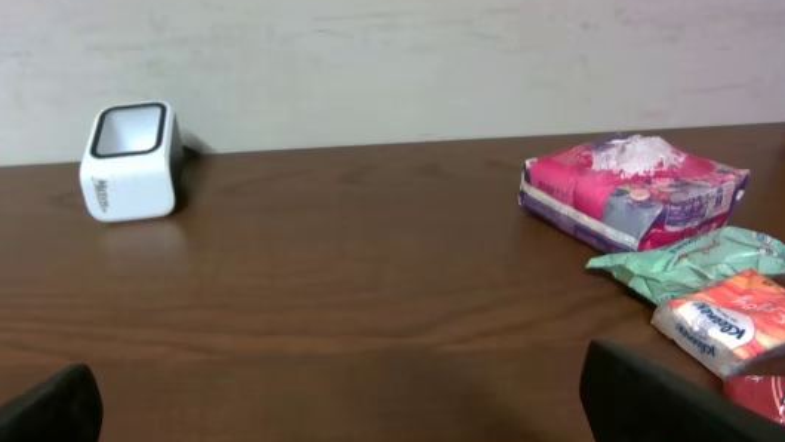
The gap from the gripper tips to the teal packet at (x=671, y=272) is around 325 mm.
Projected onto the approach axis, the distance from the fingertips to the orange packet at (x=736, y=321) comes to 160 mm.
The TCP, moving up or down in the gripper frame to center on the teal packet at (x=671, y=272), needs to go 94 mm down.
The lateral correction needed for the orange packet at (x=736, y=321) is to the right.
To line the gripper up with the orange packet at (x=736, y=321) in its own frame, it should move 241 mm to the right and 99 mm down.
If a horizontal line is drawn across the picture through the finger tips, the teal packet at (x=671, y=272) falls above it.
